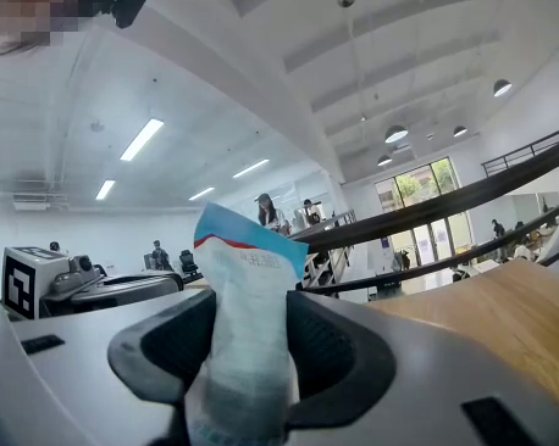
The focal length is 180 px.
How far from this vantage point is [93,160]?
3016 millimetres

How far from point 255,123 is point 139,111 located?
9.048ft

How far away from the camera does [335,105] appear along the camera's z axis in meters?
4.156

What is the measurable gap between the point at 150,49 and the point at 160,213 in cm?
694.9

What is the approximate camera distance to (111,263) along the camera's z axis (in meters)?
4.380

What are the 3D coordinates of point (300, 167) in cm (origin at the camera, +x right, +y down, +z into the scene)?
(74.3, -185.1, 605.1)

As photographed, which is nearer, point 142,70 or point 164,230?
point 142,70

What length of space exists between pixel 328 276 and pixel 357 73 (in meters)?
4.213

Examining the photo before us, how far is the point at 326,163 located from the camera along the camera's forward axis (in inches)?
180.39

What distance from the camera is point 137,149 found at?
7.673 feet

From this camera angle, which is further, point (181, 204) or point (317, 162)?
point (181, 204)

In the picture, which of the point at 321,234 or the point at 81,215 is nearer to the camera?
the point at 321,234

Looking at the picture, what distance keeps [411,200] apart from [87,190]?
458.96 inches

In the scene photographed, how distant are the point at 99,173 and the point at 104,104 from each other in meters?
2.820

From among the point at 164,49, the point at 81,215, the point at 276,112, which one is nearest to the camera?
the point at 164,49

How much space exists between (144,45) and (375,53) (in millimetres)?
4233

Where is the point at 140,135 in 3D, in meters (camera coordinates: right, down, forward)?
(-2.022, -1.264, 2.074)

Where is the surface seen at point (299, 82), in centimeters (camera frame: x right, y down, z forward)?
(50.1, -289.0, 321.5)

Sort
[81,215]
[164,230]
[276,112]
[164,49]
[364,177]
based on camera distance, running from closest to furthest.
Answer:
[164,49] < [276,112] < [81,215] < [164,230] < [364,177]

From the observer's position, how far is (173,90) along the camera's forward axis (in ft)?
7.837

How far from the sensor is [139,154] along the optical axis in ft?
12.307

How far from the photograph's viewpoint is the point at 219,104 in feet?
10.431

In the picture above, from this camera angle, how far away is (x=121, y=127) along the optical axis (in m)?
2.608
